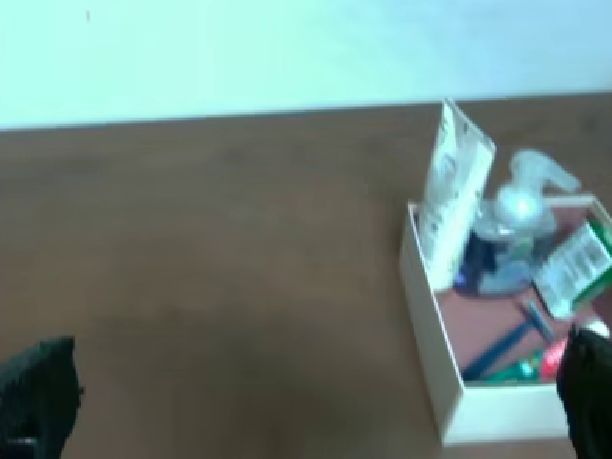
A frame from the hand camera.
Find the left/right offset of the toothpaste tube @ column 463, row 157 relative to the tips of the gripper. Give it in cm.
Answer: right: 12.2
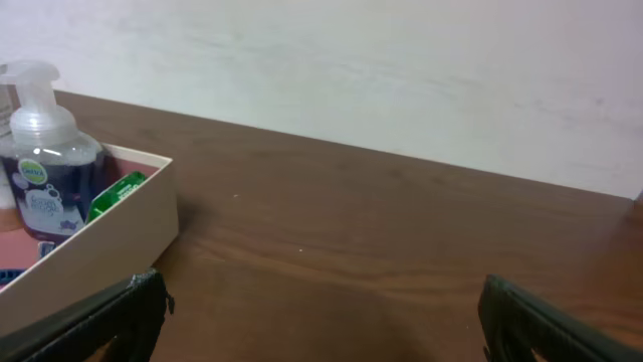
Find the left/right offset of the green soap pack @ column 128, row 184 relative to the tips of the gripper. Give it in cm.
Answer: left: 15.7
